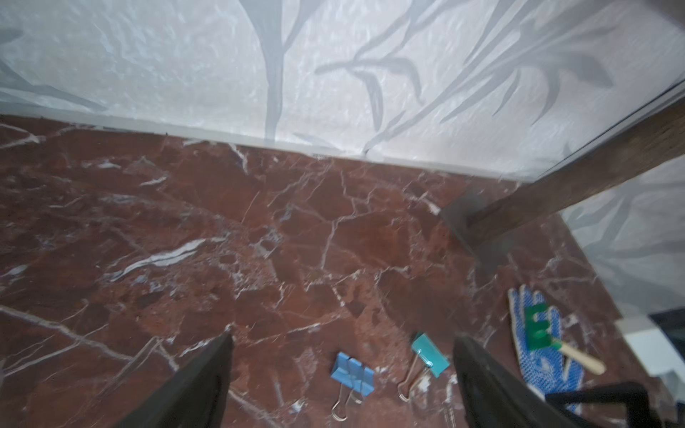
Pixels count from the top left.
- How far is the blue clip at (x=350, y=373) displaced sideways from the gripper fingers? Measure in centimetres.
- 1.2 cm right
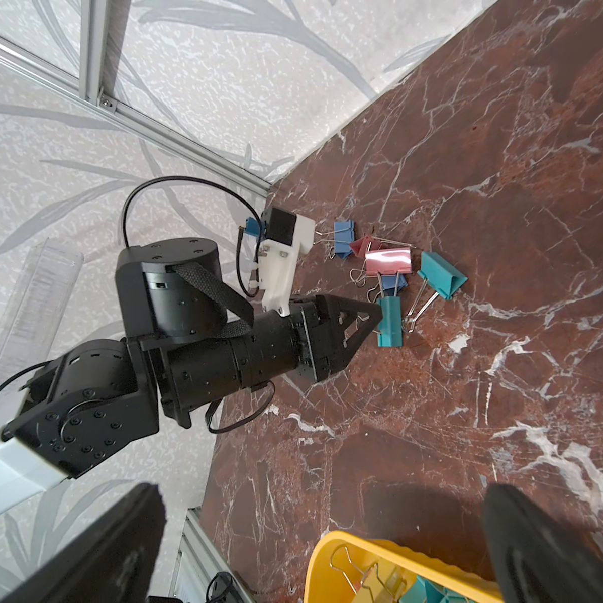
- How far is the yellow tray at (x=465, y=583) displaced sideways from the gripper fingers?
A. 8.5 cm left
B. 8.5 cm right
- B.
